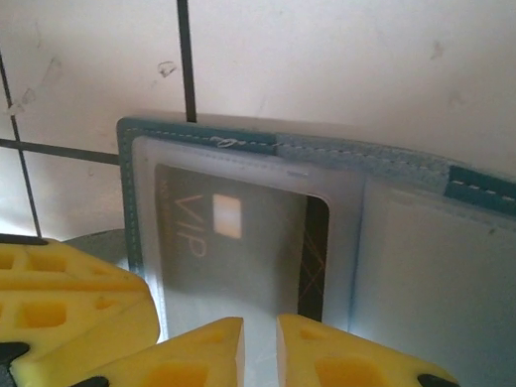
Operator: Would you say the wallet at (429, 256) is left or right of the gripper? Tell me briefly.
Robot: Confirmed: right.
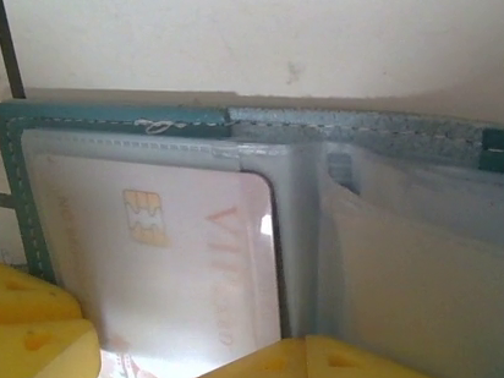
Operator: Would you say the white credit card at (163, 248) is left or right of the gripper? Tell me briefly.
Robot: Confirmed: left.
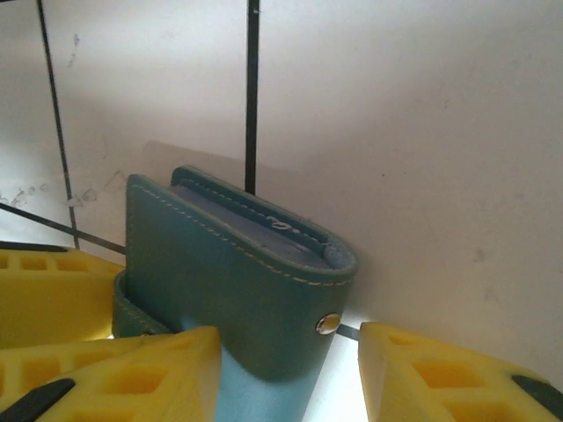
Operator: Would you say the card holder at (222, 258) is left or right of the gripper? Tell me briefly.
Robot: Confirmed: left.
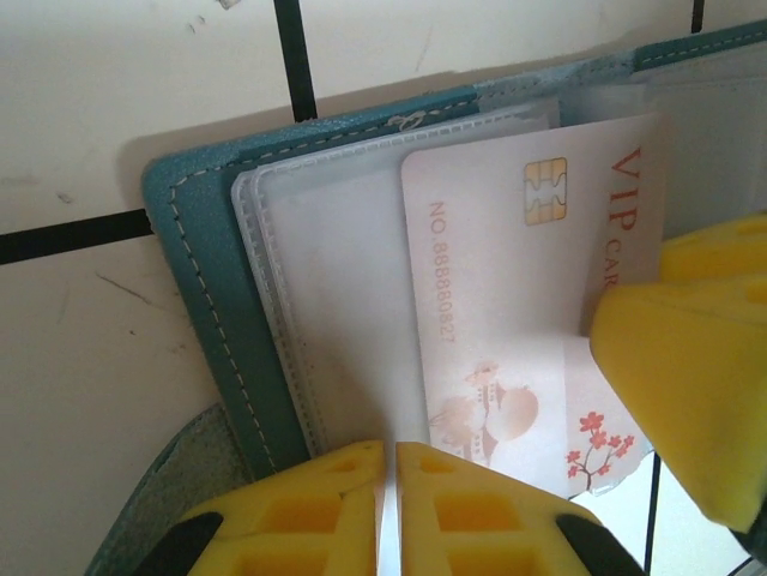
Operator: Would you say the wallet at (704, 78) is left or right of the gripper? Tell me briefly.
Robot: Confirmed: right.
